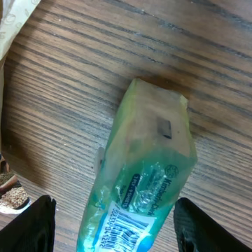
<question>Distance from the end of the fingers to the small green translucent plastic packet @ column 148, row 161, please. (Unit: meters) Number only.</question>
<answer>0.037</answer>
